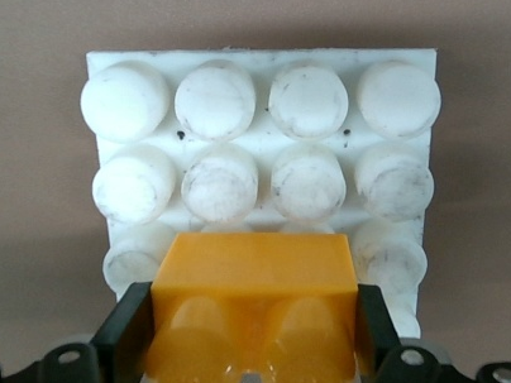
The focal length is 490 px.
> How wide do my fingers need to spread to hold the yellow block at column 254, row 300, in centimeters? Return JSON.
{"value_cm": 5.8}
